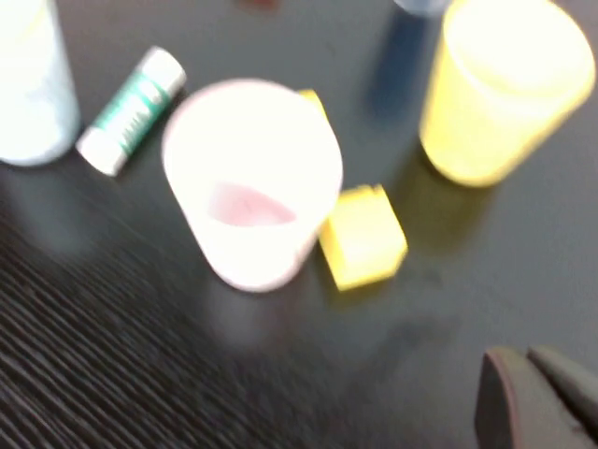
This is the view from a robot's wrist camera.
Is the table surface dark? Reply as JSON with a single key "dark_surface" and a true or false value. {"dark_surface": true}
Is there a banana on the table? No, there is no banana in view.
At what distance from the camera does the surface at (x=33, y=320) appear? 0.314 m.
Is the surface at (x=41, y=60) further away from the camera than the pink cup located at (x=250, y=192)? No.
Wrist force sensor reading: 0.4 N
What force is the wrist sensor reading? 0.4 N
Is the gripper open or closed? The gripper looks closed, with its fingers together at the lower right.
